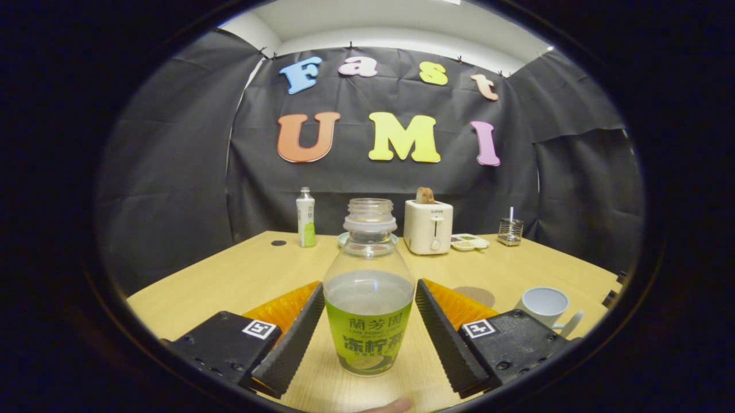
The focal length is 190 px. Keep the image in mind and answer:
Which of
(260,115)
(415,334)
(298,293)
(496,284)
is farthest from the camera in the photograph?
(260,115)

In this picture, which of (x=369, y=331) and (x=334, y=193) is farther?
(x=334, y=193)

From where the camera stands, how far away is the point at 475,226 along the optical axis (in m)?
0.805

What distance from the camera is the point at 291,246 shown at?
0.524 meters

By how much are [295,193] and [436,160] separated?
0.640 meters

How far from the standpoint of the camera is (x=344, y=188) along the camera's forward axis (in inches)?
29.72

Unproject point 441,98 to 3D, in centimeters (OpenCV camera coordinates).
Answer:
(36.7, -68.6, 76.5)

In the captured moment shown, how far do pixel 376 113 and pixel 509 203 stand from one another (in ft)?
2.854

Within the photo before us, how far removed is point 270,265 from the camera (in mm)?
371

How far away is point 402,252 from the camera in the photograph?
52.7 cm

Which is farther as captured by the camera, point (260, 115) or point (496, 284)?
point (260, 115)

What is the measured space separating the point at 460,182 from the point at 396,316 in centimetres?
81.7

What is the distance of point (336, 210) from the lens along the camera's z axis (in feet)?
2.484

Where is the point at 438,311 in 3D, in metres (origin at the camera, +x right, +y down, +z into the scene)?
(0.042, 0.073, 0.094)

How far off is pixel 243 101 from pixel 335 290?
1134mm

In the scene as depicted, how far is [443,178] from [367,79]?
71.6 cm

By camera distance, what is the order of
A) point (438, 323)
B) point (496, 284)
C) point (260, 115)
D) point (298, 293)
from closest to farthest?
1. point (438, 323)
2. point (298, 293)
3. point (496, 284)
4. point (260, 115)

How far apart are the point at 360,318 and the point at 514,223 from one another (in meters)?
0.674

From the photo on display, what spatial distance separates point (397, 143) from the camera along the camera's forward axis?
765 mm

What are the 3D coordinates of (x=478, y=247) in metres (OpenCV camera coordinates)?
(0.329, 0.133, 0.498)

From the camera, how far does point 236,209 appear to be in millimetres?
702

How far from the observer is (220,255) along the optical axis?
364 mm

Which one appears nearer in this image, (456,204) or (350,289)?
(350,289)
